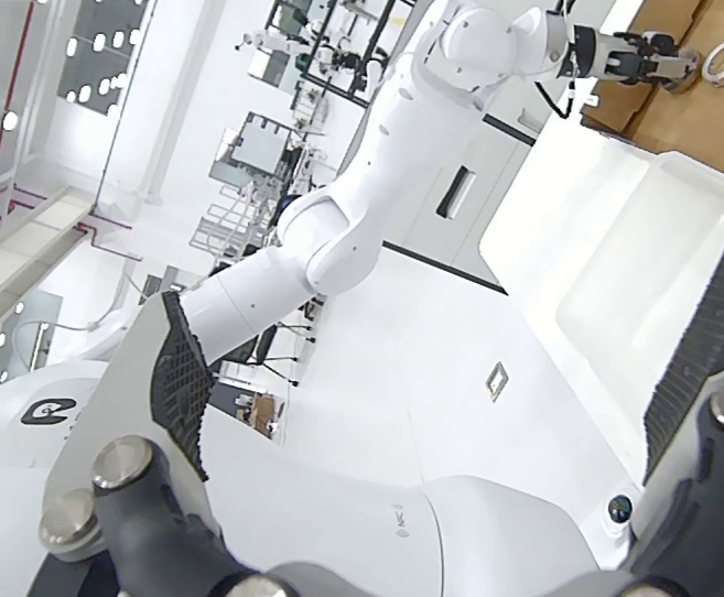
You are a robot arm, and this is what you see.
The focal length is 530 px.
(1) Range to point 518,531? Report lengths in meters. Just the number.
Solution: 0.519
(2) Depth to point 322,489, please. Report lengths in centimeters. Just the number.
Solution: 50.4
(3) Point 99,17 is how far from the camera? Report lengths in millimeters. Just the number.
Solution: 5604
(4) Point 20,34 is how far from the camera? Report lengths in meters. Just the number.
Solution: 5.588
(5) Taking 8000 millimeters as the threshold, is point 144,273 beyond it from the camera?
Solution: No.
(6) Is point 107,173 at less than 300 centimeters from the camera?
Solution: No.
